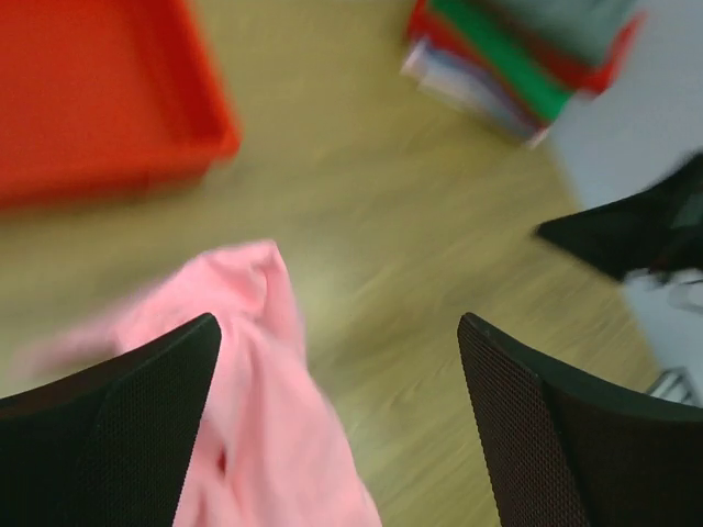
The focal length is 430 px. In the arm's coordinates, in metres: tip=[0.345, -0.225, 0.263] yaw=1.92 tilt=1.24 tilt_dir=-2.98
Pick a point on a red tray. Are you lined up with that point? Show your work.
Red tray: pixel (113, 107)
Where the gripper would land if lowered vertically: (208, 372)
Gap right in the picture: about -0.104 m
Gap up in the picture: about 0.218 m
Picture right, in the arm's axes = (cos(yaw), sin(yaw)) = (cos(1.92), sin(1.92)) = (-0.342, 0.940)
Picture up, in the arm's axes = (-sin(yaw), cos(yaw)) = (-0.940, -0.342)
Move = gap right * picture right + gap up * picture up = -0.104 * (-0.342, 0.940) + 0.218 * (-0.940, -0.342) = (-0.169, -0.172) m
Target = tip + move = (0.345, -0.225) + (-0.169, -0.172) = (0.176, -0.397) m
Distance to move = sqrt((-0.169)^2 + (-0.172)^2) = 0.241 m
Lined up (within 0.02 m)? 0.241 >= 0.02, so no
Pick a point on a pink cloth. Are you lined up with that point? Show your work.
Pink cloth: pixel (271, 463)
Where the gripper would land if lowered vertically: (208, 372)
Gap right in the picture: about 0.057 m
Gap up in the picture: about -0.073 m
Picture right, in the arm's axes = (cos(yaw), sin(yaw)) = (cos(1.92), sin(1.92)) = (-0.342, 0.940)
Picture up, in the arm's axes = (-sin(yaw), cos(yaw)) = (-0.940, -0.342)
Move = gap right * picture right + gap up * picture up = 0.057 * (-0.342, 0.940) + (-0.073) * (-0.940, -0.342) = (0.049, 0.079) m
Target = tip + move = (0.345, -0.225) + (0.049, 0.079) = (0.394, -0.146) m
Distance to move = sqrt(0.049^2 + 0.079^2) = 0.093 m
Lined up (within 0.02 m)? 0.093 >= 0.02, so no
